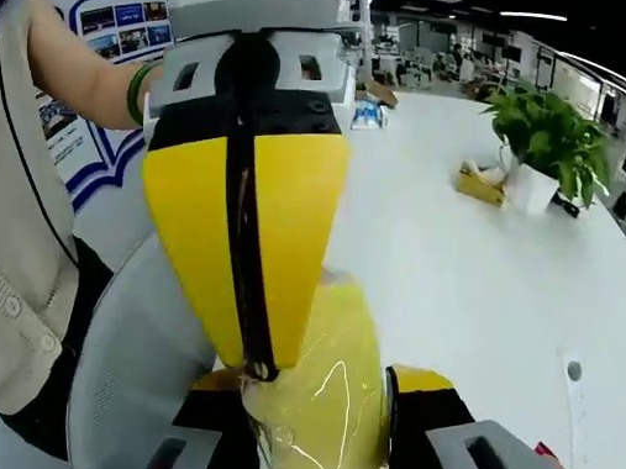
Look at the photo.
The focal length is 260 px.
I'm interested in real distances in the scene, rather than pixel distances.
Straight-line distance, point (532,280) to point (406,288)? Tell me briefly.
Answer: They're about 10.8 inches apart.
Please report the distance between the lens and point (359,205). Tell me briefly.
Answer: Approximately 22.8 inches.
What's the camera depth reading for point (532,280)? Tell me briefly.
Answer: I'd say 14.5 inches.
Which object, point (406,288) or point (238,206), has more distance to the camera? Tell me briefly.
Answer: That would be point (406,288).
So how much further back is point (436,204) than point (222,337), then? Tell me briefly.
Answer: Roughly 19.6 inches farther from the camera.
Depth reading at point (188,166)? Tell me briefly.
Answer: It's about 2.5 inches away.
Point (359,205) to point (238,206), how far? Tell me briefly.
Answer: Somewhere around 20.8 inches.
What's the 3D distance point (436,204) to point (188,166)? Tell me briefly.
Answer: Straight line: 23.3 inches.
